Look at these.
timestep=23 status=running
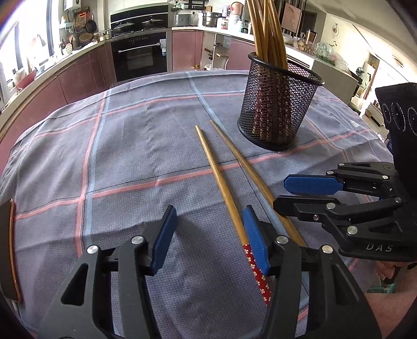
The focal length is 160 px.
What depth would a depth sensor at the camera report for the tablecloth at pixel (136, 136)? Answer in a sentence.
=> The tablecloth at pixel (136, 136) sits 7.0 inches from the camera.
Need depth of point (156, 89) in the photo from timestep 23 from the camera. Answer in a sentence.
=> Seen from the camera, point (156, 89) in the photo from timestep 23 lies at a depth of 9.8 inches.
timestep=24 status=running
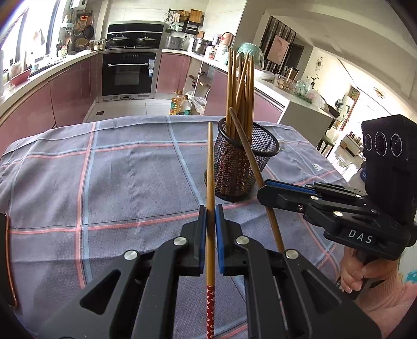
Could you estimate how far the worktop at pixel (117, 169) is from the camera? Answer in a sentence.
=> Along the camera's viewing axis, the worktop at pixel (117, 169) is 8.6 inches out.
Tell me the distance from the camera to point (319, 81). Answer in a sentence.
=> The depth at point (319, 81) is 140.4 inches.
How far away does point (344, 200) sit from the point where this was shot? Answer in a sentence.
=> Point (344, 200) lies at roughly 4.7 inches from the camera.
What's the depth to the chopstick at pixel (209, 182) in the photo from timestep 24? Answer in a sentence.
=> Along the camera's viewing axis, the chopstick at pixel (209, 182) in the photo from timestep 24 is 5.6 inches out.
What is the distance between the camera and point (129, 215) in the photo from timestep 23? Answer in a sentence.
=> The camera's distance to point (129, 215) in the photo from timestep 23 comes out to 4.7 inches.
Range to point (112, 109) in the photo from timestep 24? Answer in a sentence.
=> From the lens, point (112, 109) in the photo from timestep 24 is about 67.0 inches away.
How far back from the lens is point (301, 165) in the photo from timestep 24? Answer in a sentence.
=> The camera sees point (301, 165) in the photo from timestep 24 at a depth of 14.6 inches.
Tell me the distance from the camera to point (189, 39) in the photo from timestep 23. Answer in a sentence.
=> Point (189, 39) in the photo from timestep 23 lies at roughly 64.9 inches from the camera.
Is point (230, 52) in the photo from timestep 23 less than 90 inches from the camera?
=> Yes.
